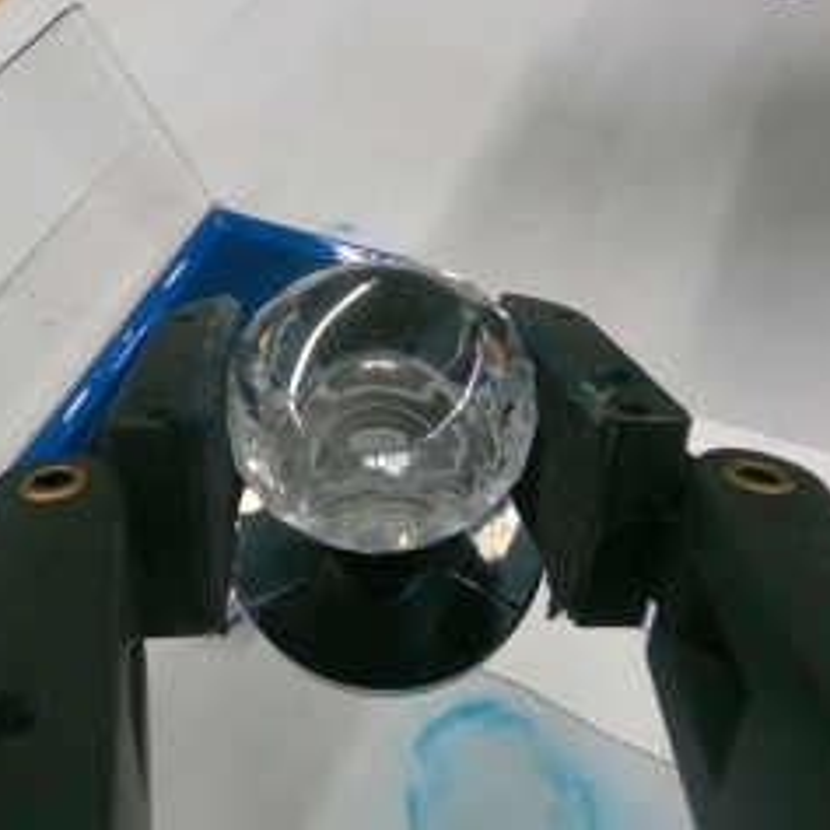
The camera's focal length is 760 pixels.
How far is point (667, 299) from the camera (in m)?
0.266
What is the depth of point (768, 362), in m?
0.247
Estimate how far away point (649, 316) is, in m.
0.262
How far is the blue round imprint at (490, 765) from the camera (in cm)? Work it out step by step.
True span ≈ 3.9 cm
Edges: (415, 765), (572, 765)
Span in the image = 572 - 415 = 157 px
Distance from the camera = focal length × true span / span in the image = 760 × 3.9 / 157 = 18.9 cm
